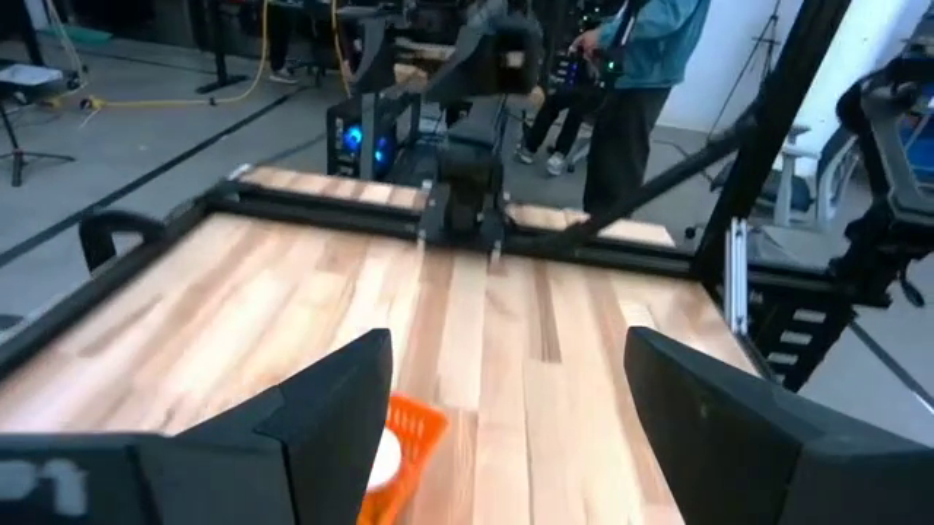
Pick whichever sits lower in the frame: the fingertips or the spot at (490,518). the spot at (490,518)
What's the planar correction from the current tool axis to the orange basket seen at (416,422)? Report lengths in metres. 0.05 m to the left / 0.17 m down
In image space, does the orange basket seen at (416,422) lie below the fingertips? yes
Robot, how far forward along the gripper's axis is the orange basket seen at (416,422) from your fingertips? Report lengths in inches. about 8 in
